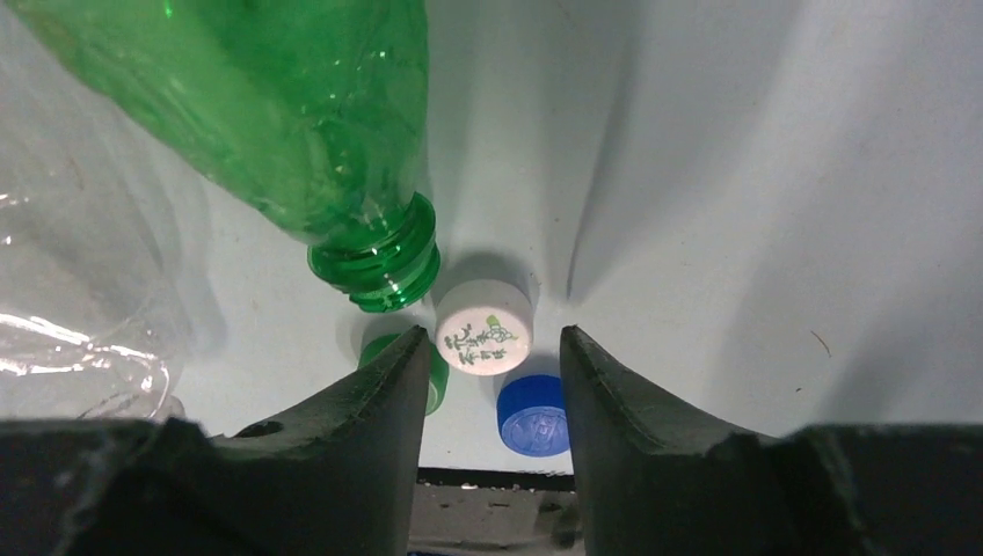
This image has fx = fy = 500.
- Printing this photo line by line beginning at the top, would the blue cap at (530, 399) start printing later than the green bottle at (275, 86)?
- Yes.
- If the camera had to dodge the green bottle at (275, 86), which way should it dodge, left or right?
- Right.
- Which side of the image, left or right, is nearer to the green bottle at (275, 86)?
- Left.
